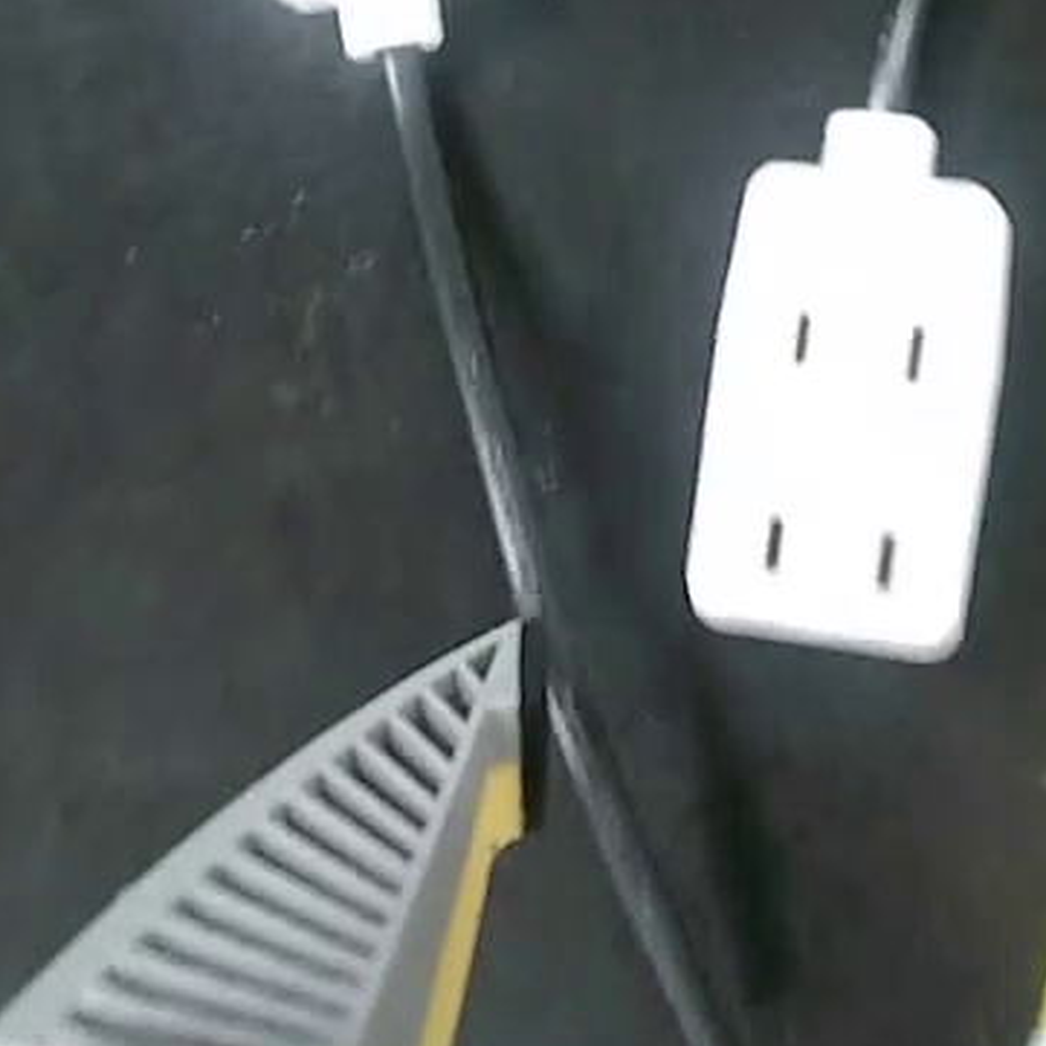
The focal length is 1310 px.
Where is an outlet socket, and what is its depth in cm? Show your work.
Pixel: (844, 424)
Endpoints: (815, 644), (895, 114)
Apparent span = sqrt((895 - 815)^2 + (644 - 114)^2) = 536 px
Real span: about 5.5 cm
Distance = focal length * real span / apparent span = 1310 * 5.5 / 536 = 13.4 cm
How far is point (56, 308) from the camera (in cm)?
15.4
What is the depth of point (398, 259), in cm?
15.2
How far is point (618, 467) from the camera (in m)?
0.15
